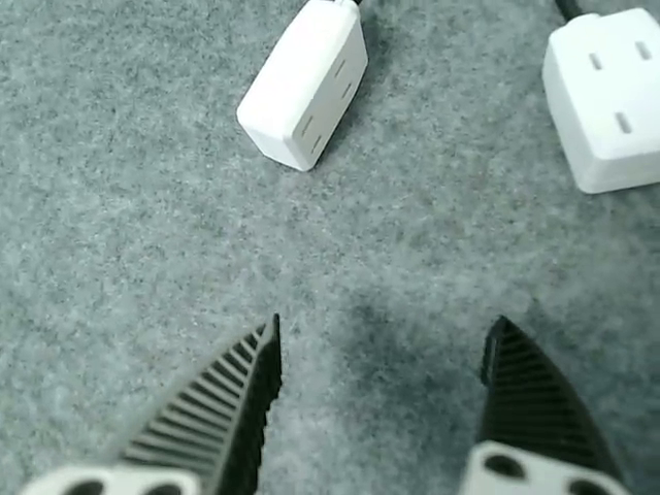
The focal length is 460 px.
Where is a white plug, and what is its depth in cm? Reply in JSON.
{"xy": [299, 97], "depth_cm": 14.2}
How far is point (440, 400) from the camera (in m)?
0.140
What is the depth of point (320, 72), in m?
0.143
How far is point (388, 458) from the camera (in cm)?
14.0
